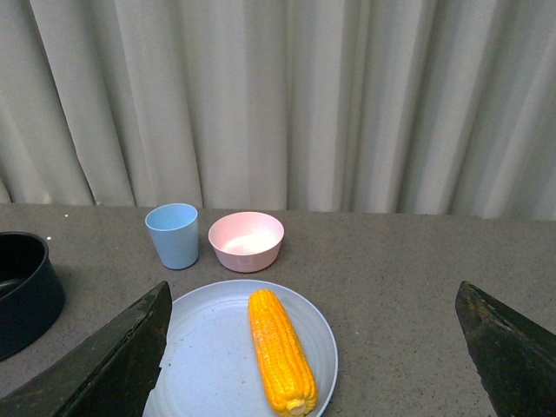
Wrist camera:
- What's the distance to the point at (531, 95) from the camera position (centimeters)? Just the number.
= 55.1
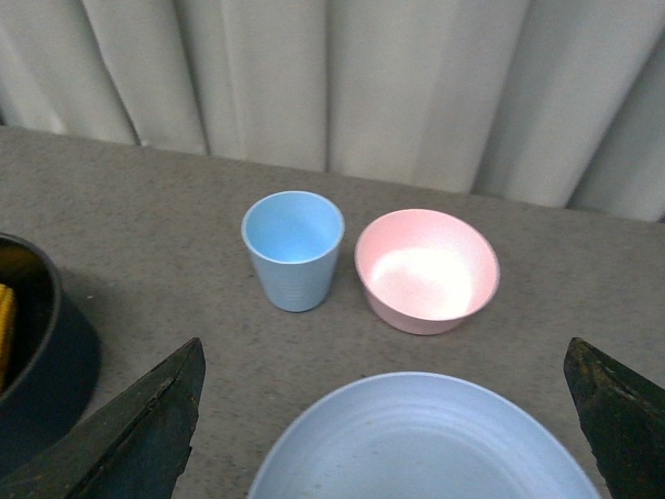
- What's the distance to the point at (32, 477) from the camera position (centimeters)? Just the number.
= 6.2
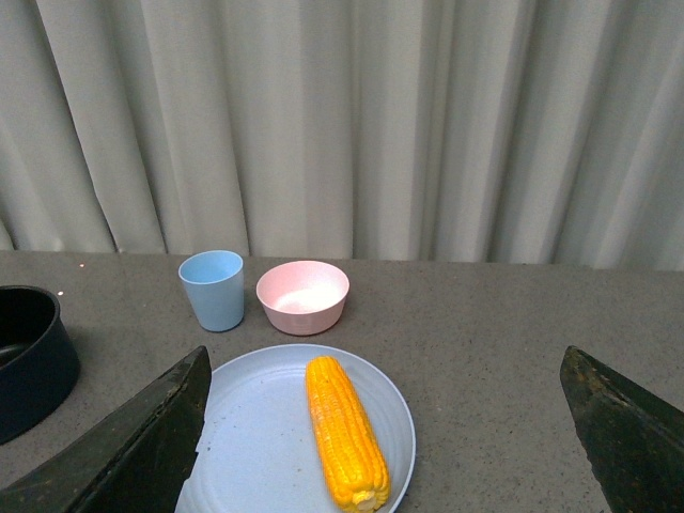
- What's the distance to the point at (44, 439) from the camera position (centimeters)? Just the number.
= 41.1
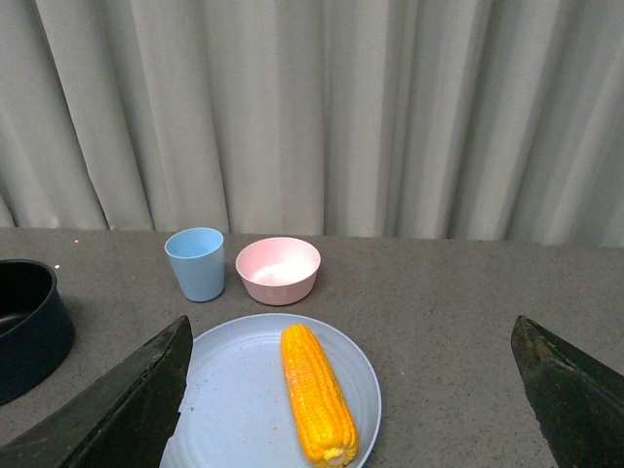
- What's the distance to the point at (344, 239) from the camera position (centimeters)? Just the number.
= 68.5
